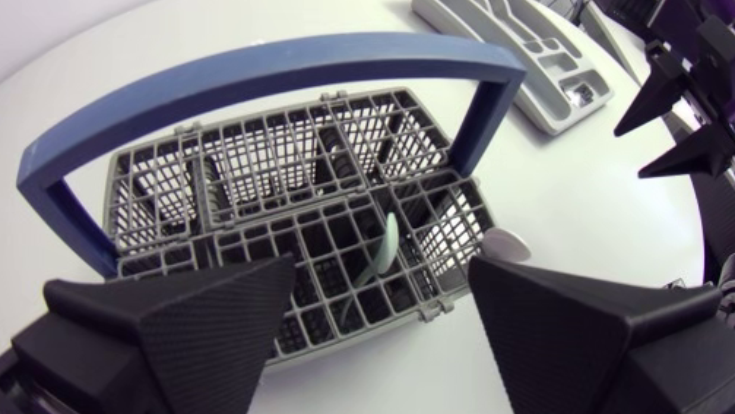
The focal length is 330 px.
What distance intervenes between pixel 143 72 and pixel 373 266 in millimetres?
421

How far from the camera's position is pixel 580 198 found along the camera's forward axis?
37.6 cm

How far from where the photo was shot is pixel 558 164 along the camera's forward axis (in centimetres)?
39.6

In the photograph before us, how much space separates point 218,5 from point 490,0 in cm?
53.2

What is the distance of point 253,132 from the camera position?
0.197 meters

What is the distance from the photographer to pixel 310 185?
0.587ft

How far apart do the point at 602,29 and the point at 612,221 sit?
35.71 inches

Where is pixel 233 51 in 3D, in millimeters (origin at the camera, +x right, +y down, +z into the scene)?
(-40, -44, 83)

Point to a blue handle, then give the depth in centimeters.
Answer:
(279, 62), 8.3 centimeters

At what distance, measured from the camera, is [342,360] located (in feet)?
0.819

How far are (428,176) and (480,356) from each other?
18.2cm

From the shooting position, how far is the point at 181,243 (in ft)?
0.491

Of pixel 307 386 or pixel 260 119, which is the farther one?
pixel 307 386

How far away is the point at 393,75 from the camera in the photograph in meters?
0.100

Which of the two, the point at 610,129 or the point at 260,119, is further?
the point at 610,129

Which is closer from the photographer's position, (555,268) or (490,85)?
(490,85)

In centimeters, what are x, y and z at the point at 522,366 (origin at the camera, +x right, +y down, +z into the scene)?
(3.8, 4.1, 6.9)

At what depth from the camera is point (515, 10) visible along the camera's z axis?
579 millimetres
